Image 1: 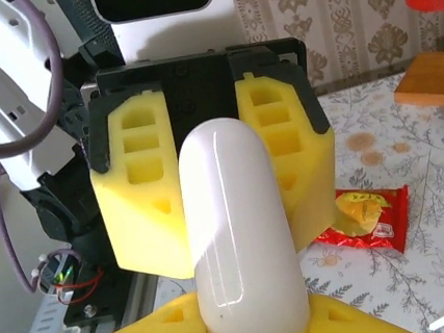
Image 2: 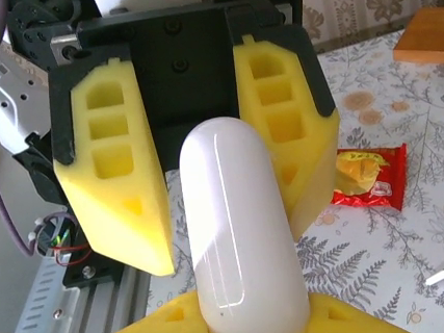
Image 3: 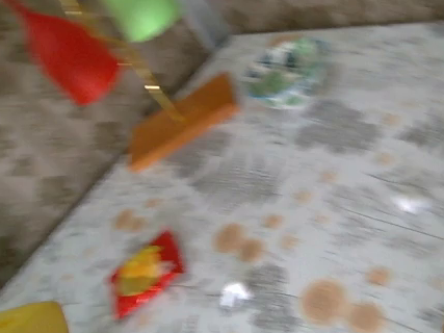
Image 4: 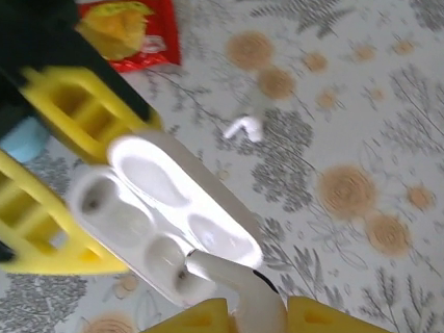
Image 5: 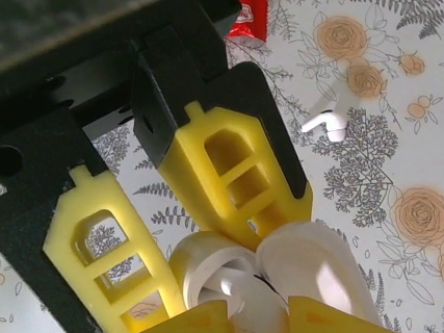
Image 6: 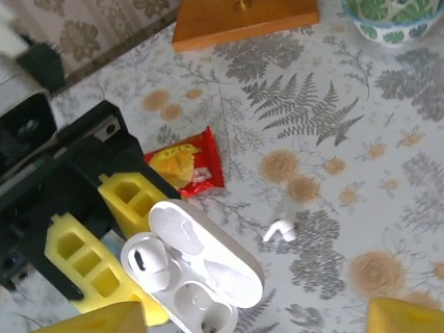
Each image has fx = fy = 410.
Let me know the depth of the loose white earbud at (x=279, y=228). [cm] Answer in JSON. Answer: {"result_cm": 36.3}
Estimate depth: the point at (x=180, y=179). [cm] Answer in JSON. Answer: {"result_cm": 43.3}
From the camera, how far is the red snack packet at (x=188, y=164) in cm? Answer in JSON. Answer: {"result_cm": 43.7}
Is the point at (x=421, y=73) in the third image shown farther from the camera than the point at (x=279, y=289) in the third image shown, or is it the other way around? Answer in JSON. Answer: {"result": "point at (x=421, y=73) in the third image shown"}
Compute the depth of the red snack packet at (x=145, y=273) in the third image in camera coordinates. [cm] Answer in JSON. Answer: {"result_cm": 48.7}
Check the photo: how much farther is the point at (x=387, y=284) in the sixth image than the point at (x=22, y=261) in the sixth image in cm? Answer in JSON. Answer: {"result_cm": 10.2}
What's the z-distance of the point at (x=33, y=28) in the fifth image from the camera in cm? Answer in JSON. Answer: {"result_cm": 7.8}
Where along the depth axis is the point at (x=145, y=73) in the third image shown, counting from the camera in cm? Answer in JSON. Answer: {"result_cm": 65.9}
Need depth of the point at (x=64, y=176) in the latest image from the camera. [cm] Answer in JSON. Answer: {"result_cm": 20.3}
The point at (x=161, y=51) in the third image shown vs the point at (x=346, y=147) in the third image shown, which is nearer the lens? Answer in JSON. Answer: {"result": "point at (x=346, y=147) in the third image shown"}
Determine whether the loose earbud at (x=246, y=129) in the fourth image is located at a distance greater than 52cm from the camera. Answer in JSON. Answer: {"result": false}
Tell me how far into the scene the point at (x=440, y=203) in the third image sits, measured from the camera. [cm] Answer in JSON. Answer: {"result_cm": 34.7}
